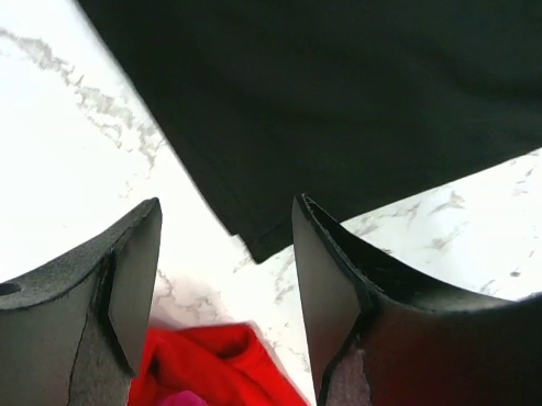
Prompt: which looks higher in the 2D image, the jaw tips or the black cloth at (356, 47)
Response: The black cloth at (356, 47).

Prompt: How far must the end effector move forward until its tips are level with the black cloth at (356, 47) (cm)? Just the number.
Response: 7.1

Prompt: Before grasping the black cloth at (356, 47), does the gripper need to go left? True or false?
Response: False.

